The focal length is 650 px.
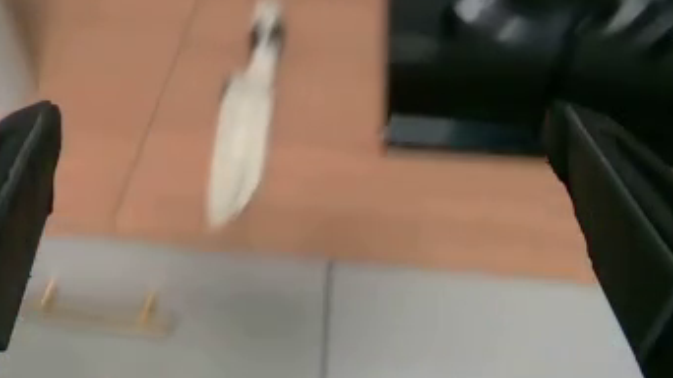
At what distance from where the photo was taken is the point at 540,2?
2.070 feet

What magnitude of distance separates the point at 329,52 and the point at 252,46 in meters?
0.070

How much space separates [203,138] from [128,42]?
148 mm

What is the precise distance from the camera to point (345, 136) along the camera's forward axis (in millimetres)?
524

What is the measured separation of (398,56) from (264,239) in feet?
0.732

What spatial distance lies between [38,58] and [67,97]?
0.069 meters

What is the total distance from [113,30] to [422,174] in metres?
0.323

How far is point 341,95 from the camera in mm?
551

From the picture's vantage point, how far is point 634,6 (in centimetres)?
64.0

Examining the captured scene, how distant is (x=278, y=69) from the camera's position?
567mm

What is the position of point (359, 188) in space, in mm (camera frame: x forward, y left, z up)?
(495, -15, 2)

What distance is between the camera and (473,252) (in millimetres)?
471

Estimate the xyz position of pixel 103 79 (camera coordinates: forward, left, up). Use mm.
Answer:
(547, 208, 97)

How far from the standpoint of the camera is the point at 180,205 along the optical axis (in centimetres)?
47.2

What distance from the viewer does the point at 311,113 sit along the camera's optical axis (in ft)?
1.764

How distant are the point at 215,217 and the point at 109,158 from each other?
0.106 meters

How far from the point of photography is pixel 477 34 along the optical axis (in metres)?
0.605

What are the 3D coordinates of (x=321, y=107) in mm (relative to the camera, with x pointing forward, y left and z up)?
(541, 14, 69)
